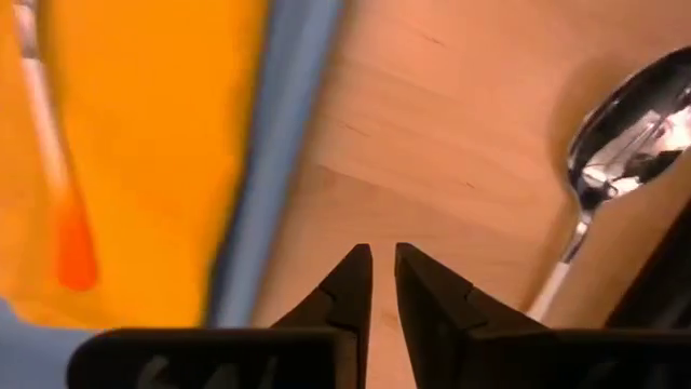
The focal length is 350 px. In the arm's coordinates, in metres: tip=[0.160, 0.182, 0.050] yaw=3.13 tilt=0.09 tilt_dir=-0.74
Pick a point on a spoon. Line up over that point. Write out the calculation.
Spoon: at (632, 139)
Where the gripper would land: (377, 199)
Offset right in the picture ≈ 0.098 m
Offset up in the picture ≈ 0.032 m
Picture right, in the arm's axes = (cos(yaw), sin(yaw)) = (cos(3.13), sin(3.13)) = (-1.000, 0.012)
Picture up, in the arm's axes = (-sin(yaw), cos(yaw)) = (-0.012, -1.000)
Move = offset right * picture right + offset up * picture up = 0.098 * (-1.000, 0.012) + 0.032 * (-0.012, -1.000) = (-0.098, -0.031) m
Goal = tip + move = (0.160, 0.182) + (-0.098, -0.031) = (0.062, 0.151) m
Length of the move = sqrt((-0.098)^2 + (-0.031)^2) = 0.103 m
Lined up to begin with (within 0.02 m)? 0.103 >= 0.02, so no
